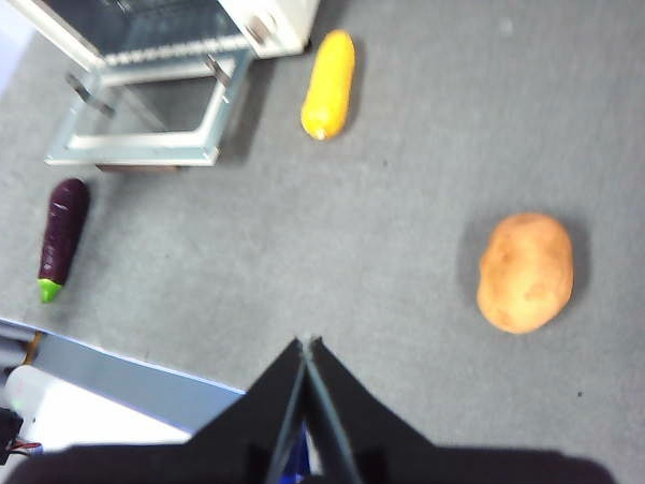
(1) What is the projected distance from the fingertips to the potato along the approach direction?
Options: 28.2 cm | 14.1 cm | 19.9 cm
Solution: 19.9 cm
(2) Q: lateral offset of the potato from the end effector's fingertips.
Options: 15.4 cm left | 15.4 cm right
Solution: 15.4 cm right
